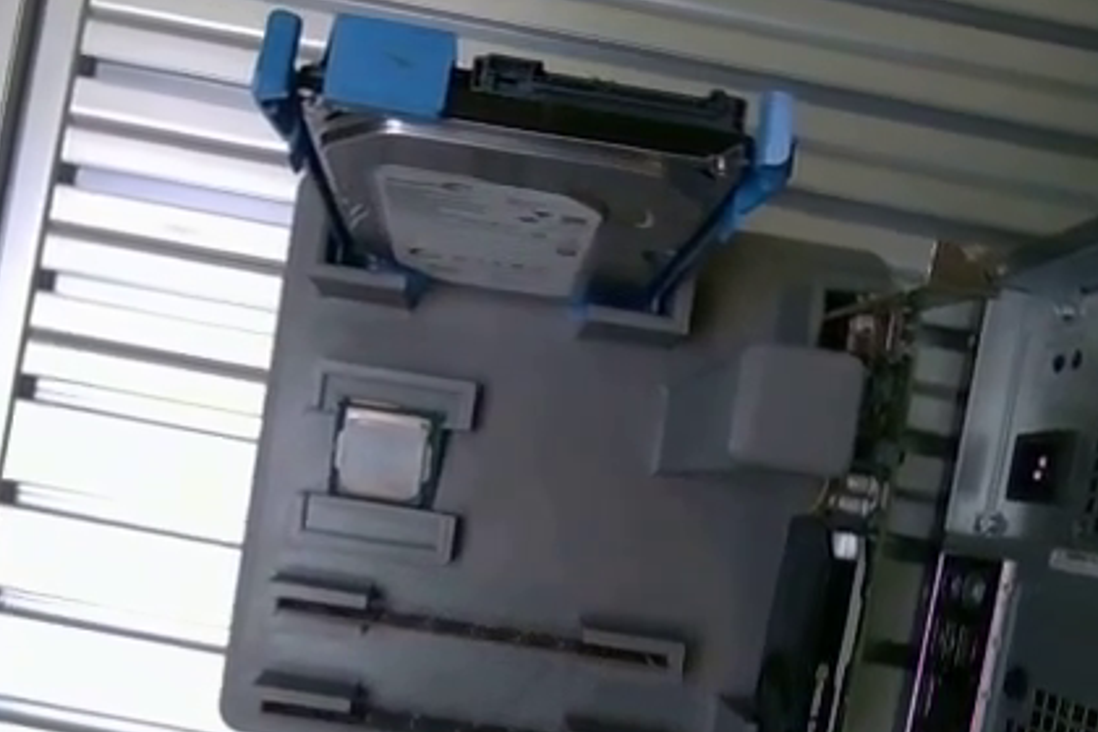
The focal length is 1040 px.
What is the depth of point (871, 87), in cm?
37.7
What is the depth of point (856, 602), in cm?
30.0
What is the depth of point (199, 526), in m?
0.377
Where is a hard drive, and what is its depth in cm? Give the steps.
Pixel: (492, 176)
Edges: (284, 133), (741, 219)
Size in the image = sqrt((741 - 284)^2 + (219 - 133)^2) = 465 px
Physical size: about 11.1 cm
Distance = focal length * physical size / size in the image = 1040 * 11.1 / 465 = 24.8 cm
